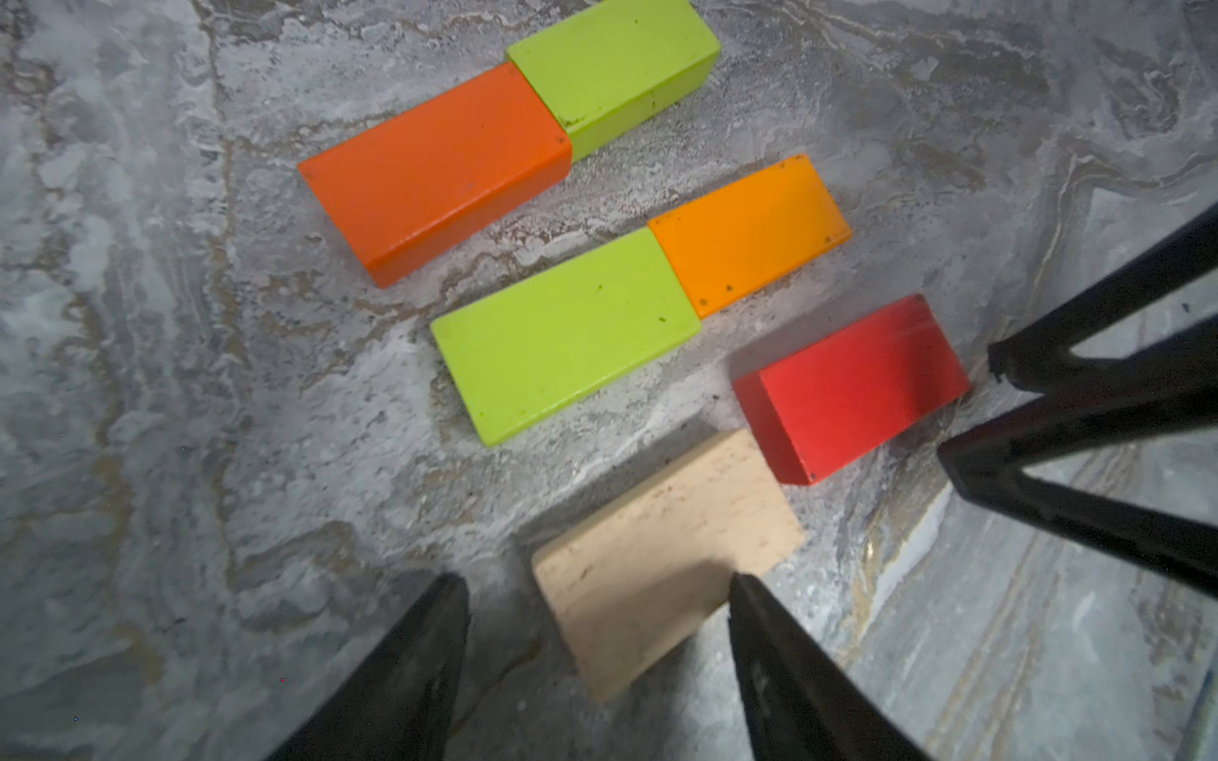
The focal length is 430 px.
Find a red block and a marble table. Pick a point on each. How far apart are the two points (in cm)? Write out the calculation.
Red block: at (851, 388), depth ~ 10.7 cm
Marble table: at (198, 394), depth ~ 9.2 cm
Gap in the image plane ~ 15.1 cm
Depth gap = 10.7 - 9.2 = 1.5 cm
Distance = sqrt(gap in the image plane**2 + depth gap**2) = sqrt(15.1**2 + 1.5**2) = 15.2 cm
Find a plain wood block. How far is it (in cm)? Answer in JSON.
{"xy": [664, 559], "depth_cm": 9.1}
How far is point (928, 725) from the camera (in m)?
0.11
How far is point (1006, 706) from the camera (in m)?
0.11
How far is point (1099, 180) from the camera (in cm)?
15.9
